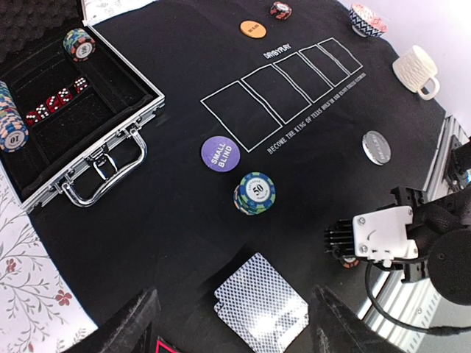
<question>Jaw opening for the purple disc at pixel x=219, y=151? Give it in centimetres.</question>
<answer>4.6 centimetres</answer>
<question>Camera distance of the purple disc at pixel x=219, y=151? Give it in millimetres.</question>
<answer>300 millimetres</answer>
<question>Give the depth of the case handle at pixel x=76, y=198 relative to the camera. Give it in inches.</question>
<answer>8.9 inches</answer>
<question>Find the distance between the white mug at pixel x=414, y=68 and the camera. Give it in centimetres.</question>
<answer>45.7 centimetres</answer>
